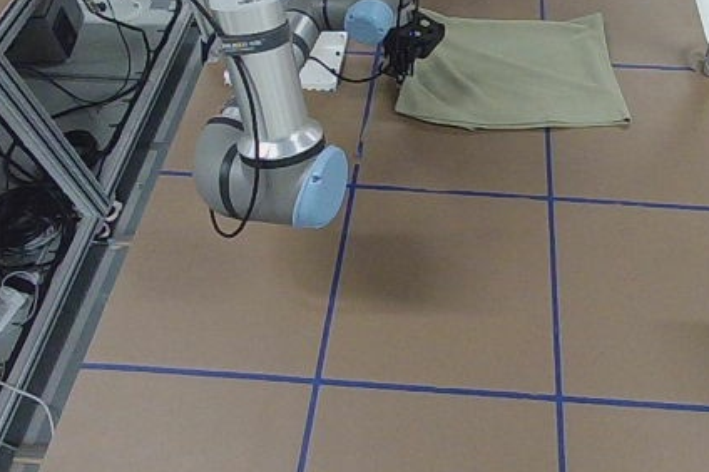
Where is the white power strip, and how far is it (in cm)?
(7, 302), 184.6 cm
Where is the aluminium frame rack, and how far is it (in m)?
(22, 196), 2.060 m
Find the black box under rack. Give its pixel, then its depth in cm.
(47, 37), 240.4 cm
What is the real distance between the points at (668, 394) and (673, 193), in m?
0.423
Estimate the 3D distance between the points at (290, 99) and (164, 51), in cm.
203.2
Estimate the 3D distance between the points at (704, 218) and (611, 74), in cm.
41.7
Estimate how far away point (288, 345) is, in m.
1.057
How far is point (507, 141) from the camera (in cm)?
132.6
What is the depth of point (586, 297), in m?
1.114
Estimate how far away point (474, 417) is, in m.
0.987
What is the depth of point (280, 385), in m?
1.013
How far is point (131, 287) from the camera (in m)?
1.118
